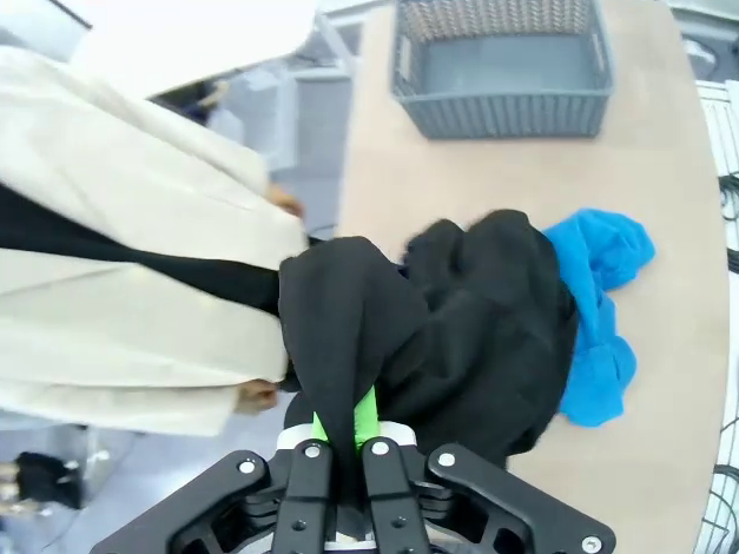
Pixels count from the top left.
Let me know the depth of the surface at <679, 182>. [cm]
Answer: 49.5cm
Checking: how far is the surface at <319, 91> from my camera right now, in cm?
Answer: 191.3cm
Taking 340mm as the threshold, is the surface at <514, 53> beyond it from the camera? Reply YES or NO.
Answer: YES
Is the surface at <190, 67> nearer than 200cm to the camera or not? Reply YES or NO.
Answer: YES
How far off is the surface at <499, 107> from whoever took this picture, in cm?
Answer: 51.6cm
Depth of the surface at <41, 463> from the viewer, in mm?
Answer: 1867mm
